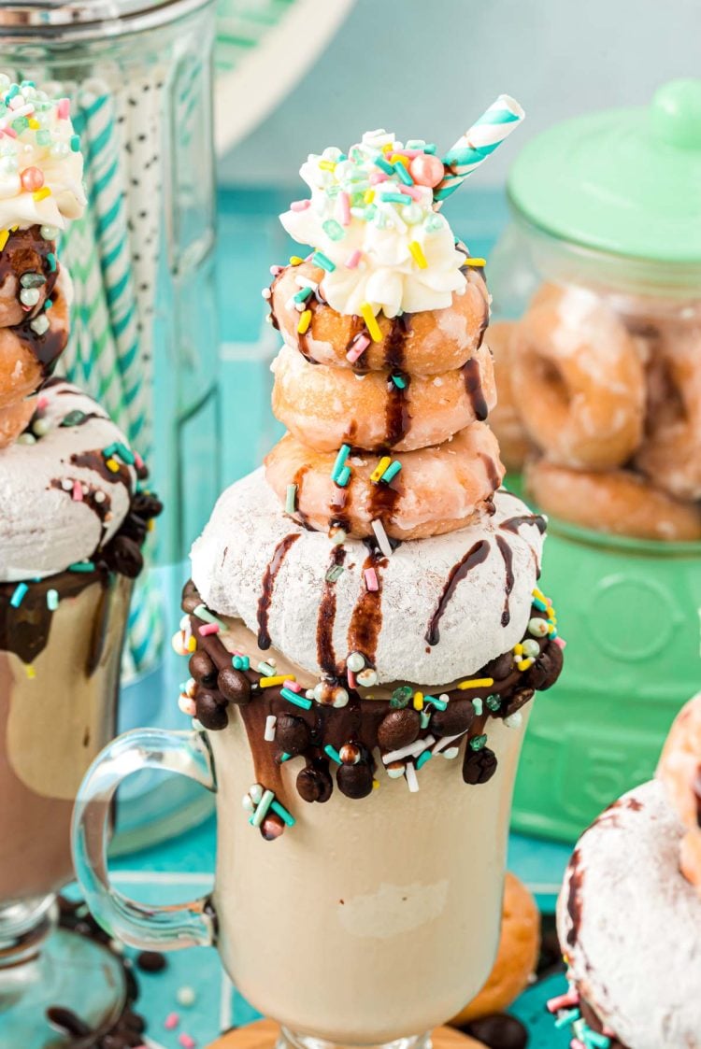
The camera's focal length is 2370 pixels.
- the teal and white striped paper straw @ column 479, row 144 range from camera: 21.9 inches.
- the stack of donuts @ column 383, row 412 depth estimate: 22.3 inches.
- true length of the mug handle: 2.3 inches.
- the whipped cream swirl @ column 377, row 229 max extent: 1.7 inches.
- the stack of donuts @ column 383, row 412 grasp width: 2.3 inches.
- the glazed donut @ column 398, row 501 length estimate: 2.2 inches.
